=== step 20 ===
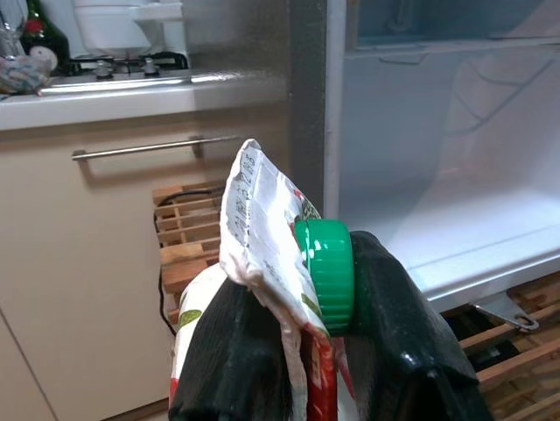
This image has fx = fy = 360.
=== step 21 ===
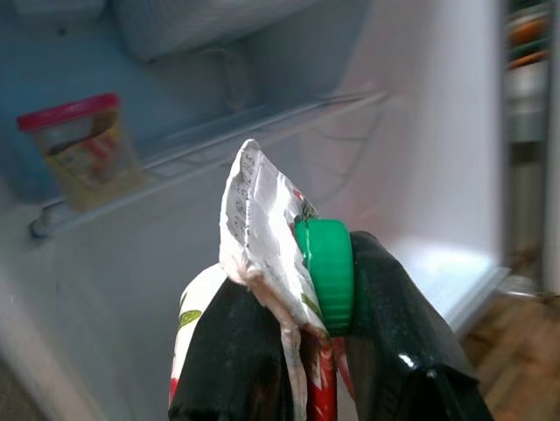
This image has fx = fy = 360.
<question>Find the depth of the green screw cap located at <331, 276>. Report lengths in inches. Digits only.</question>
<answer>2.8</answer>
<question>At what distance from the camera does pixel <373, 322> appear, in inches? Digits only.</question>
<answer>2.4</answer>
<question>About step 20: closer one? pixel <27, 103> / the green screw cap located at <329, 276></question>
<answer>green screw cap located at <329, 276></answer>
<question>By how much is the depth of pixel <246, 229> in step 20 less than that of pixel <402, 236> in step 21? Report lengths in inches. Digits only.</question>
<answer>14.5</answer>
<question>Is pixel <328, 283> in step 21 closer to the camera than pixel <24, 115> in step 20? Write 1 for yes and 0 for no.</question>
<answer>1</answer>
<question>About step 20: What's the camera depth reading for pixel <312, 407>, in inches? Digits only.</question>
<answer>2.6</answer>
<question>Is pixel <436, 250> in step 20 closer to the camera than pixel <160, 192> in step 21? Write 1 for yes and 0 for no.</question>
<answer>0</answer>
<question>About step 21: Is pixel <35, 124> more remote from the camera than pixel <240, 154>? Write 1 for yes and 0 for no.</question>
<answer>1</answer>
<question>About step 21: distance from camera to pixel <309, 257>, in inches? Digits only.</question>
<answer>2.9</answer>
